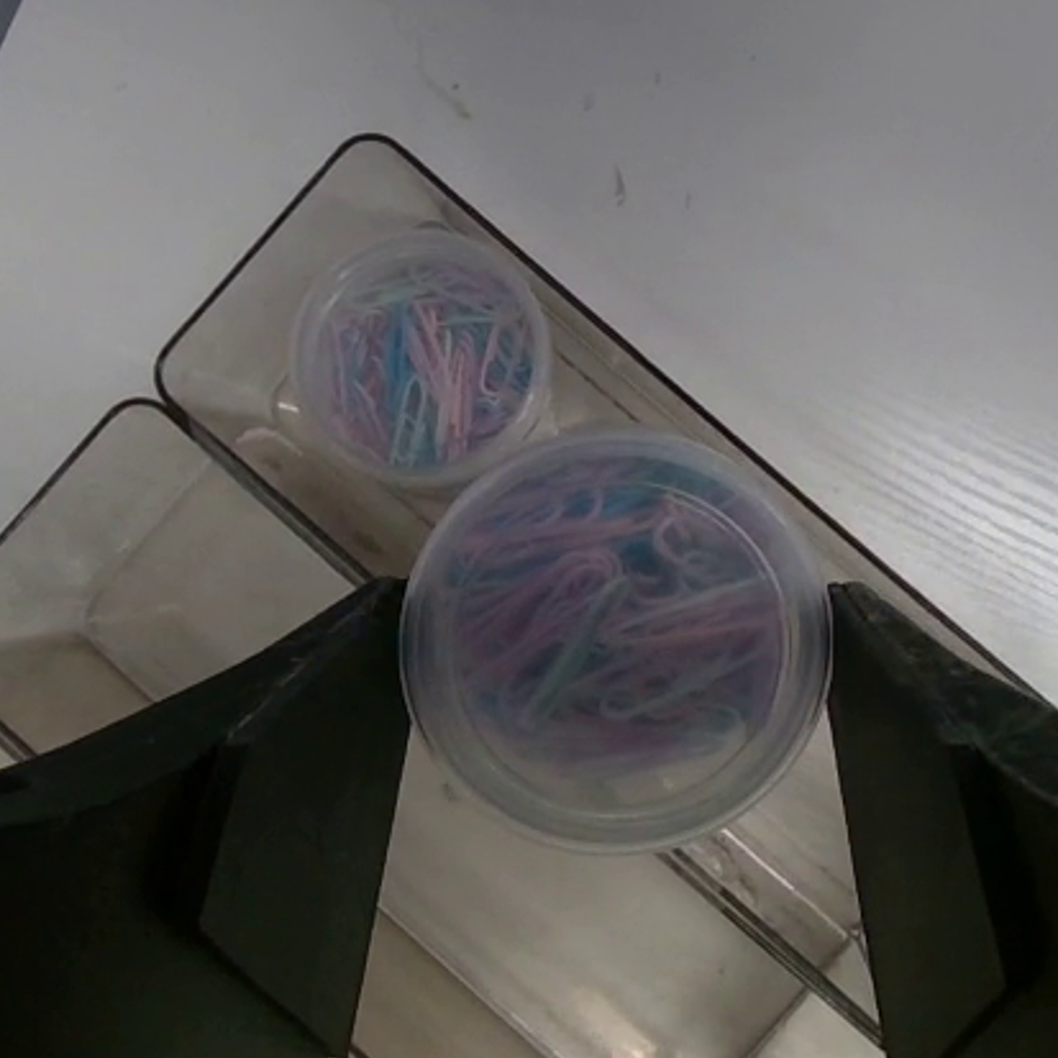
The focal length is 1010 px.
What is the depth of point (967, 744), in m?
0.08
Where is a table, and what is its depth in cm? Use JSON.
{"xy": [1038, 219], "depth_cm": 27.8}
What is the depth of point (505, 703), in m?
0.14
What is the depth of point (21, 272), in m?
0.28
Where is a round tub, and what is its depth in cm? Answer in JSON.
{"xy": [613, 669], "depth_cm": 13.6}
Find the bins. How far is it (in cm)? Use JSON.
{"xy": [219, 313], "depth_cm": 22.7}
